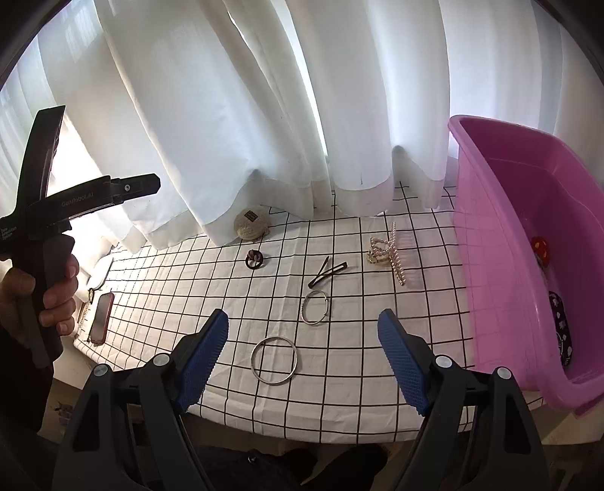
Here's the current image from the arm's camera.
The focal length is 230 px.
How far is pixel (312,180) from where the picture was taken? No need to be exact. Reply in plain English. 15 in from the camera.
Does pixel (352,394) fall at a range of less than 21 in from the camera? yes
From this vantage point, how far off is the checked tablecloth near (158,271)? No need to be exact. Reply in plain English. Approximately 19 in.
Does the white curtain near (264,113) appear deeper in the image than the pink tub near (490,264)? yes
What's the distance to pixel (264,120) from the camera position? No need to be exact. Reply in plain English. 12 in or so.
